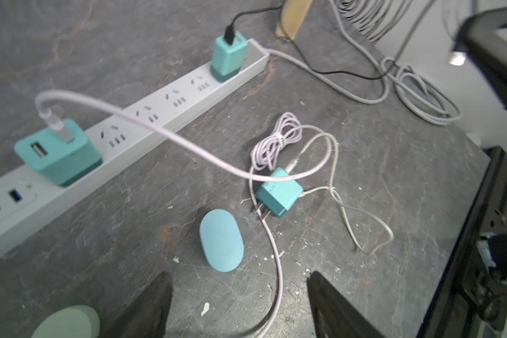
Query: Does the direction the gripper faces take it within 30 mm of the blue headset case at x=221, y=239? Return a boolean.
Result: false
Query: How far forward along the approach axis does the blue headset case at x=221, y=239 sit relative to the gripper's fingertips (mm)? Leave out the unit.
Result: 81
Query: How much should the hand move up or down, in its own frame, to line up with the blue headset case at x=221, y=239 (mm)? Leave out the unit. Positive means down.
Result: 58
